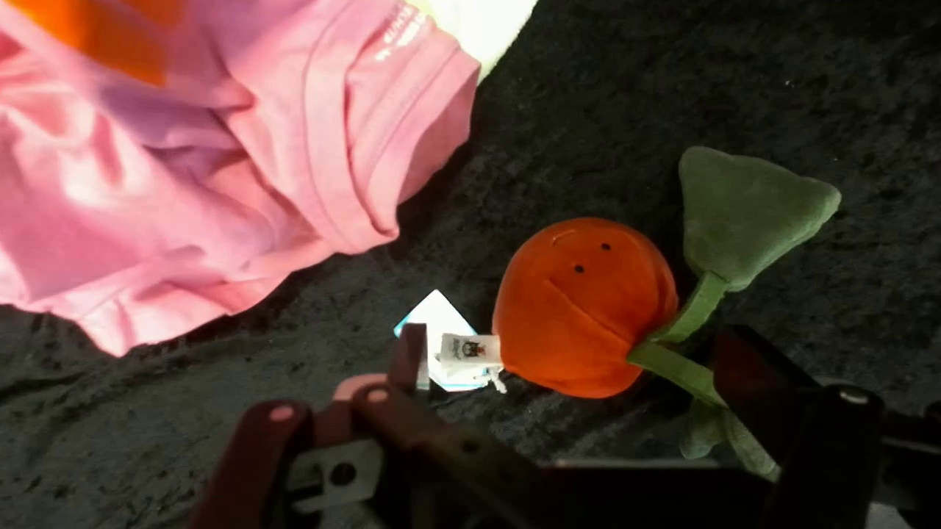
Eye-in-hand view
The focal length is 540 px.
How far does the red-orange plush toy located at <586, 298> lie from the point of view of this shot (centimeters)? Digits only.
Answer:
20.3
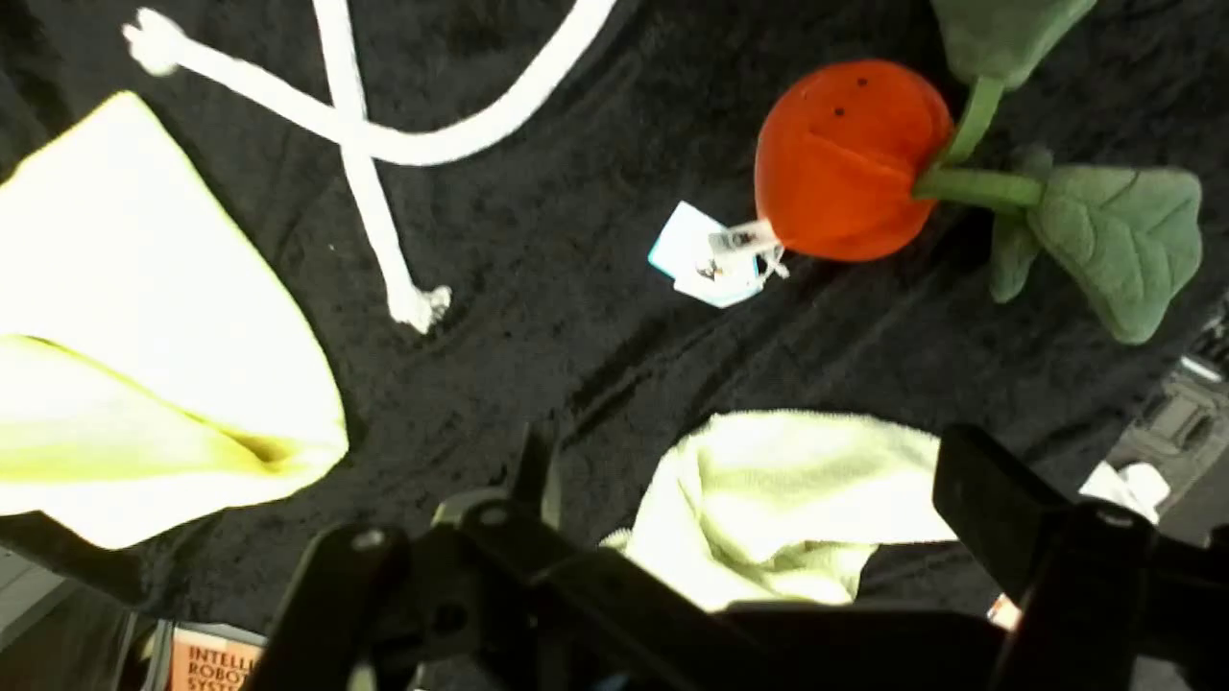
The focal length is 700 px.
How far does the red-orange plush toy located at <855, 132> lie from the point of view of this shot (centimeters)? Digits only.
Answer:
25.0
